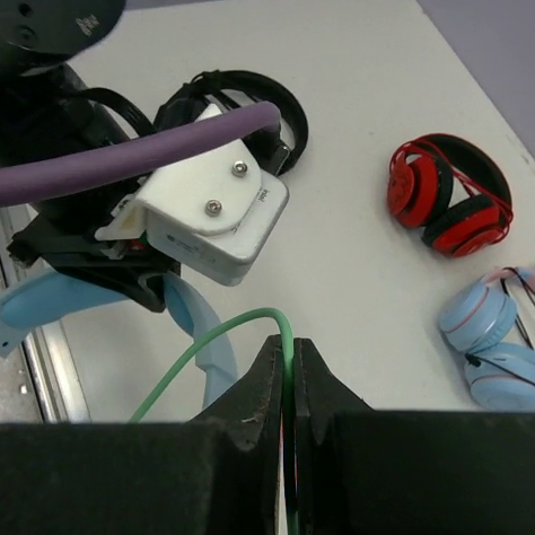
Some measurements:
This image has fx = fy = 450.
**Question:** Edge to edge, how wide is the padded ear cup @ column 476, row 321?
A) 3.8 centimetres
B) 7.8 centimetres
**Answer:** B

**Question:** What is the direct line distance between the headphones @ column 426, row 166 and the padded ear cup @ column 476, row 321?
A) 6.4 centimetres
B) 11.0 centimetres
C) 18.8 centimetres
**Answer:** C

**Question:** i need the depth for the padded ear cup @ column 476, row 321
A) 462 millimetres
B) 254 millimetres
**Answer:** A

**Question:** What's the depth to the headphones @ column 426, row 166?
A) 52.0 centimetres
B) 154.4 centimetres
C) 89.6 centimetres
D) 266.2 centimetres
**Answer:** A

